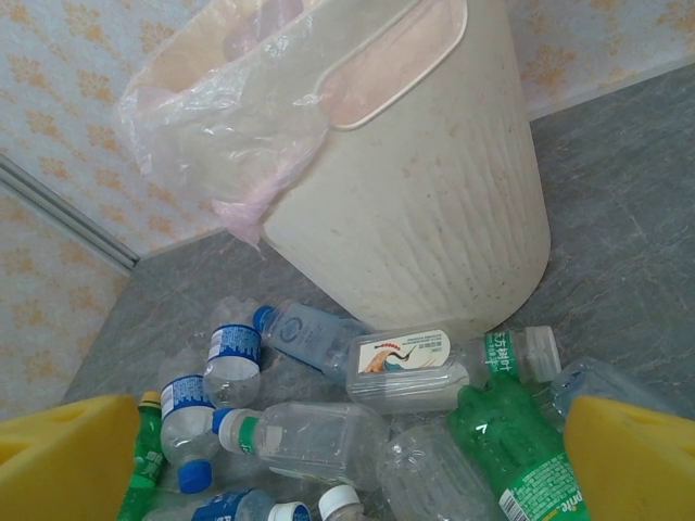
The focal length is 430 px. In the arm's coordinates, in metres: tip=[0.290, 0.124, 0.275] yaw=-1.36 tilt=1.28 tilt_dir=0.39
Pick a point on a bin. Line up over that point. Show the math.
Bin: at (434, 216)
Going straight down, the gripper lands: below the picture
Gap right in the picture ≈ 0.002 m
Gap up in the picture ≈ 0.166 m
Picture right, in the arm's axes = (cos(yaw), sin(yaw)) = (cos(-1.36), sin(-1.36)) = (0.209, -0.978)
Picture up, in the arm's axes = (-sin(yaw), cos(yaw)) = (0.978, 0.209)
Move = gap right × picture right + gap up × picture up = 0.002 × (0.209, -0.978) + 0.166 × (0.978, 0.209) = (0.163, 0.033) m
Goal = tip + move = (0.290, 0.124) + (0.163, 0.033) = (0.453, 0.157) m
Length of the move = √(0.163² + 0.033²) = 0.166 m
Lined up already (within 0.02 m)? 0.166 ≥ 0.02, so no
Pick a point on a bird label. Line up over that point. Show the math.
Bird label: at (418, 364)
Going straight down, the gripper lands: below the picture
Gap right in the picture ≈ -0.059 m
Gap up in the picture ≈ 0.130 m
Picture right, in the arm's axes = (cos(yaw), sin(yaw)) = (cos(-1.36), sin(-1.36)) = (0.209, -0.978)
Picture up, in the arm's axes = (-sin(yaw), cos(yaw)) = (0.978, 0.209)
Move = gap right × picture right + gap up × picture up = -0.059 × (0.209, -0.978) + 0.130 × (0.978, 0.209) = (0.115, 0.085) m
Goal = tip + move = (0.290, 0.124) + (0.115, 0.085) = (0.405, 0.209) m
Length of the move = √(0.115² + 0.085²) = 0.143 m
Lined up already (within 0.02 m)? 0.143 ≥ 0.02, so no
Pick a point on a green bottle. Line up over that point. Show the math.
Green bottle: at (515, 445)
Going straight down, the gripper lands: below the picture
Gap right in the picture ≈ -0.004 m
Gap up in the picture ≈ 0.060 m
Picture right, in the arm's axes = (cos(yaw), sin(yaw)) = (cos(-1.36), sin(-1.36)) = (0.209, -0.978)
Picture up, in the arm's axes = (-sin(yaw), cos(yaw)) = (0.978, 0.209)
Move = gap right × picture right + gap up × picture up = -0.004 × (0.209, -0.978) + 0.060 × (0.978, 0.209) = (0.058, 0.016) m
Goal = tip + move = (0.290, 0.124) + (0.058, 0.016) = (0.348, 0.140) m
Length of the move = √(0.058² + 0.016²) = 0.060 m
Lined up already (within 0.02 m)? 0.060 ≥ 0.02, so no
